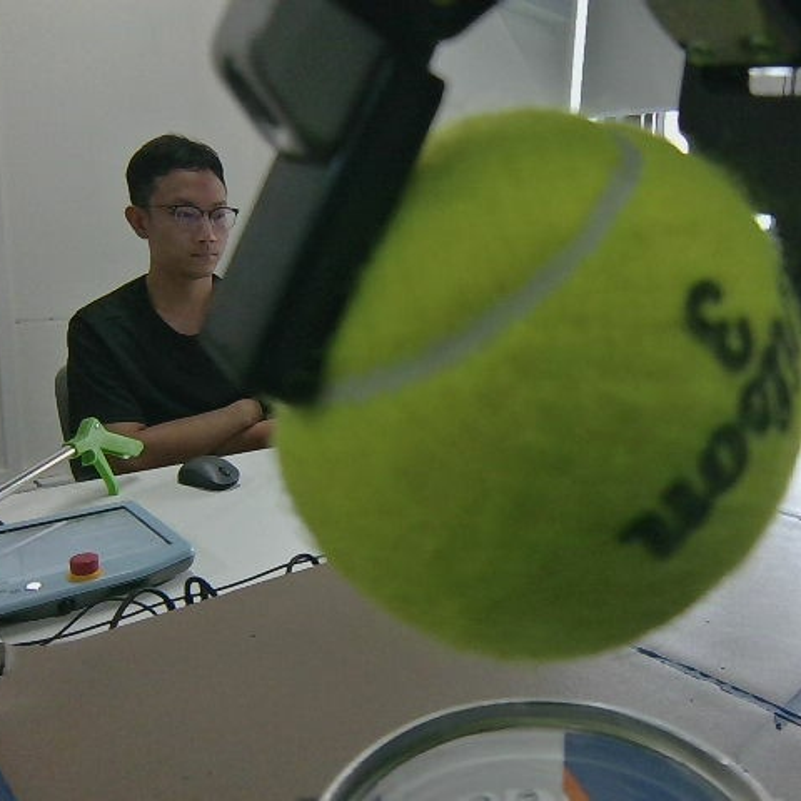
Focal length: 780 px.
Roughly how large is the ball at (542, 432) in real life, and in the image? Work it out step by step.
Actual size: about 10.3 cm
Edge pixels: (432, 632), (695, 158)
Apparent size = sqrt((695 - 432)^2 + (632 - 158)^2) = 542 px
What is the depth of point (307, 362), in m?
0.137
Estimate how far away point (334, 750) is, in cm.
46.6
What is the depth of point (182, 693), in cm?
51.6
